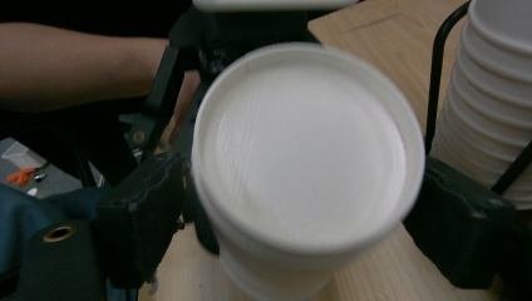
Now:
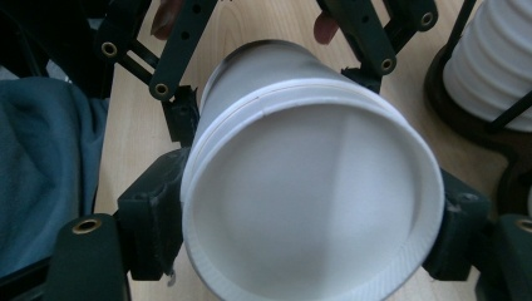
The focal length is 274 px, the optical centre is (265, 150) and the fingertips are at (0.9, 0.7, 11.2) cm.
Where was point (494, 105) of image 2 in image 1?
[491, 171]
